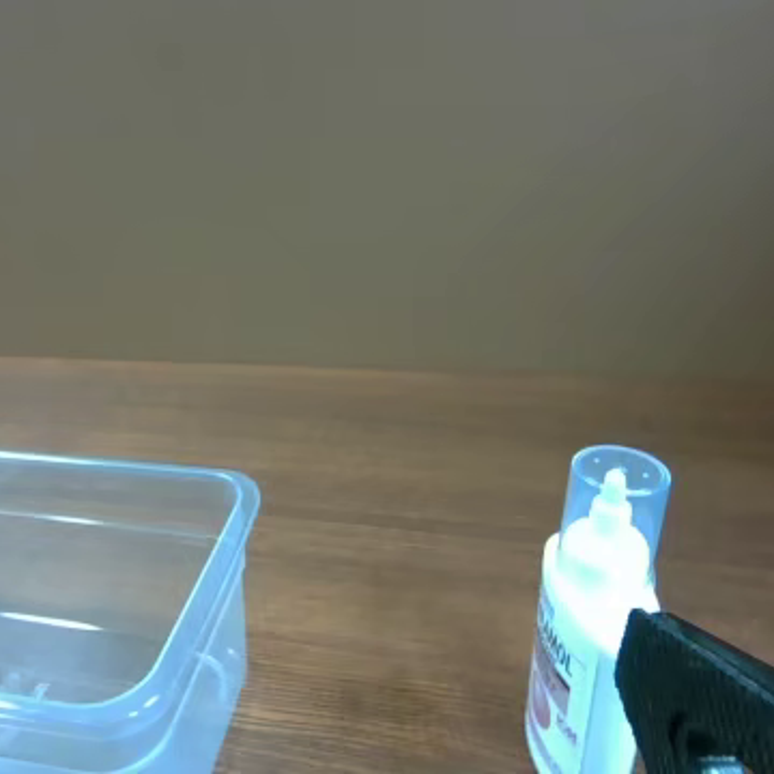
the bottle at pixel [603, 547] lateral side - right
left or right the box at pixel [74, 555] - left
the bottle at pixel [603, 547] camera distance - 22.3 centimeters
